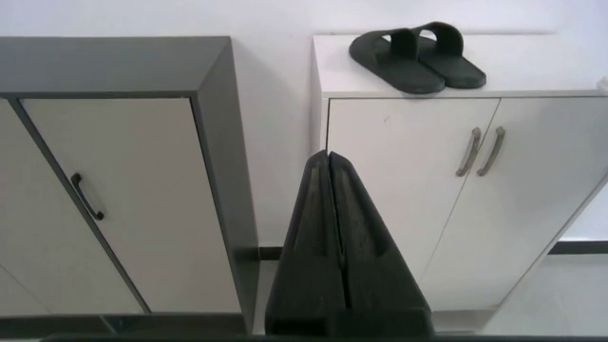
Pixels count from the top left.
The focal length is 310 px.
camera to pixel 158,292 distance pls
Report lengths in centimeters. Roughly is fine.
Roughly 69 cm.
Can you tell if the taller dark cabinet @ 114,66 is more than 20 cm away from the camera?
Yes
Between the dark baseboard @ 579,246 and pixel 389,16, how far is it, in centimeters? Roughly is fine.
Around 109 cm.
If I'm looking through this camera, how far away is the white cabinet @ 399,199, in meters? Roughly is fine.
Roughly 0.52 m from the viewpoint.
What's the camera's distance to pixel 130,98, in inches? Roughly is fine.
Approximately 15 in.
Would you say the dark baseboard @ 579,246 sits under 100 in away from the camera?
Yes
